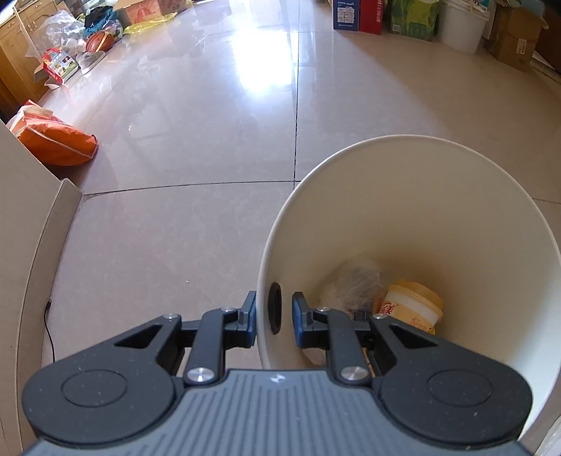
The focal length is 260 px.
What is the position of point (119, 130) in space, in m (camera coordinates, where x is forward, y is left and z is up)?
(0.661, 0.499, 0.333)

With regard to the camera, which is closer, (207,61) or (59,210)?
(59,210)

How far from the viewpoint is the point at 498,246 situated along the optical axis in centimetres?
16.9

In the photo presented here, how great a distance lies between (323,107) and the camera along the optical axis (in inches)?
23.23

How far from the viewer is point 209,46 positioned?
85.1 cm

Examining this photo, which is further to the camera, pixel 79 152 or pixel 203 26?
pixel 203 26

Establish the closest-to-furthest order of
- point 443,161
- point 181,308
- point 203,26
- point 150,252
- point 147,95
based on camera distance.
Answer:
point 443,161, point 181,308, point 150,252, point 147,95, point 203,26

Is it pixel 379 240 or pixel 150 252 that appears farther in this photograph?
pixel 150 252

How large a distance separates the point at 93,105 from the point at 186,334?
3.884 ft

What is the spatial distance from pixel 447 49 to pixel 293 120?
0.916m

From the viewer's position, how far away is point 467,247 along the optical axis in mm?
202

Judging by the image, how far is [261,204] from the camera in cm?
48.5

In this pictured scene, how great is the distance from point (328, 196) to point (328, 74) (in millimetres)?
662

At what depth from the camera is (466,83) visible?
629mm

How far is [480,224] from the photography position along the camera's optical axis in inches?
7.01

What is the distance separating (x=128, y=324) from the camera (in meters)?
0.409

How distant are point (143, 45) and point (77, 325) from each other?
1461mm

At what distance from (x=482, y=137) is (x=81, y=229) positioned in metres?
1.076

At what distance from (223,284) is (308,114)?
0.437m

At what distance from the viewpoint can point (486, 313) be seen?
0.612ft

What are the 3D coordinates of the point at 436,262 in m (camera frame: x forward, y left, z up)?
(0.243, -0.167, -0.027)

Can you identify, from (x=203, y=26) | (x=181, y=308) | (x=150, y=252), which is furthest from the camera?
(x=203, y=26)

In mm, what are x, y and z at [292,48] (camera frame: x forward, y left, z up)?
(757, -49, 669)
